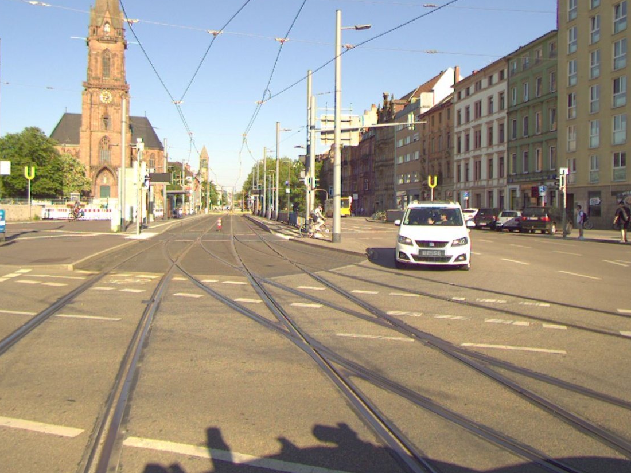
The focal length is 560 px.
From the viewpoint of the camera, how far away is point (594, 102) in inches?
1815

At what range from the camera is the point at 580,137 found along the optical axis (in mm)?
48174

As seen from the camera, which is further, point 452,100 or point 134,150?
point 452,100

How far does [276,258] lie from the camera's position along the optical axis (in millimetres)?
16139

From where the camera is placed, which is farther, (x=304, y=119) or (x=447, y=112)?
(x=447, y=112)

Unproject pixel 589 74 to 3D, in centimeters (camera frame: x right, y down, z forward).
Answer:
(2187, -1255, 4657)

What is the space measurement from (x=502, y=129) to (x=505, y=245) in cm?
4401

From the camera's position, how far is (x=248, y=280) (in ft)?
38.1

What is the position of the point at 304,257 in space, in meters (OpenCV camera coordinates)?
(-0.34, 0.58, 16.32)

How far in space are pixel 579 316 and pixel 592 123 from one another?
142 feet

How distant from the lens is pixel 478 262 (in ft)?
49.7

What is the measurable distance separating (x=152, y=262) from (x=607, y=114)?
41.6 meters

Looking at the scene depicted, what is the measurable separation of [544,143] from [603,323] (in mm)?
49812

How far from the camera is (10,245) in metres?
19.9

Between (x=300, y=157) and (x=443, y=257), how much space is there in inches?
782

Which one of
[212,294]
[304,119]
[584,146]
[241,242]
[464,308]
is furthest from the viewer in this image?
[584,146]

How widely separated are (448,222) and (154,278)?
7.60m

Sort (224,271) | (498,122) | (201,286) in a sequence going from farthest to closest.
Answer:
(498,122)
(224,271)
(201,286)

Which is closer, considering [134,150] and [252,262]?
[252,262]

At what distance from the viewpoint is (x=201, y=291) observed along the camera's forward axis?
32.2ft

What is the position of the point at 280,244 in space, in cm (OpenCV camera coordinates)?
(-138, 29, 2156)

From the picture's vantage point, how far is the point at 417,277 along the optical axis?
12.2 metres

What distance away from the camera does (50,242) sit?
2028 cm
